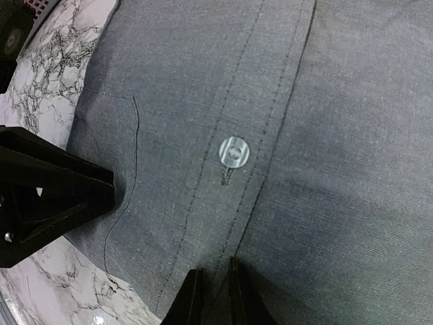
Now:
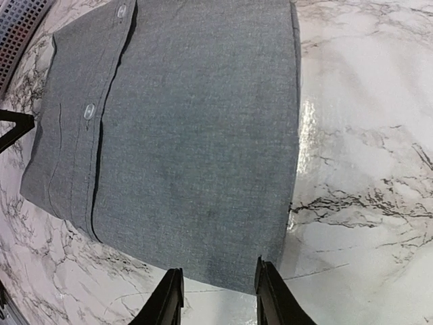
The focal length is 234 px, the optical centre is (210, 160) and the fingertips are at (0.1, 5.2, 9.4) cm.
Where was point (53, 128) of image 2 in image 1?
[114, 135]
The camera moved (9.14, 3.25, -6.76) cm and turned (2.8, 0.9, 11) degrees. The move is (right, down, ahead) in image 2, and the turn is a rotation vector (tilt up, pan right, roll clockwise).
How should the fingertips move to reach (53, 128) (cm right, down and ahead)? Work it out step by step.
Same point in image 1: (114, 135)
Lens distortion: too large to triangulate
Estimated depth ≈ 19.6 cm
Right of the camera ≈ -15.8 cm
Down from the camera ≈ -3.2 cm
Offset = (right, down, depth) - fingertips = (-15.8, -3.2, 19.6) - (0.1, 5.2, 9.4) = (-15.9, -8.4, 10.2) cm
Would closing now pinch that exact spot? no
